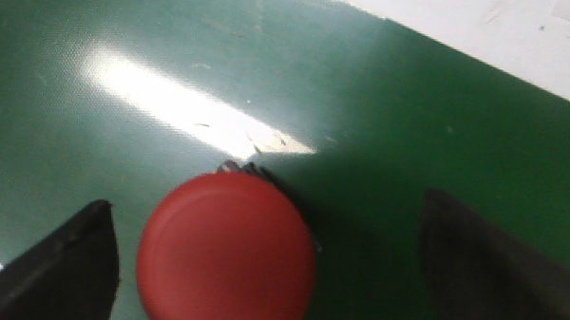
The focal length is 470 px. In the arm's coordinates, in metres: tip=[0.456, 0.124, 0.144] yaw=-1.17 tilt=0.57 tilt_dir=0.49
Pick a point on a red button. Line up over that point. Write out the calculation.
Red button: at (226, 258)
Spot straight below the gripper: (274, 232)
Gap right in the image ~ -0.009 m
Gap up in the image ~ -0.004 m
Image right, in the arm's axes = (cos(yaw), sin(yaw)) = (cos(-1.17), sin(-1.17)) = (0.390, -0.921)
Image up, in the arm's axes = (-sin(yaw), cos(yaw)) = (0.921, 0.390)
Move = gap right * image right + gap up * image up = -0.009 * (0.390, -0.921) + (-0.004) * (0.921, 0.390) = (-0.007, 0.007) m
New position = tip + move = (0.456, 0.124) + (-0.007, 0.007) = (0.449, 0.131) m
Length of the move = sqrt((-0.007)**2 + 0.007**2) = 0.010 m
Lined up before the move (within 0.02 m)? 0.010 < 0.02, so yes
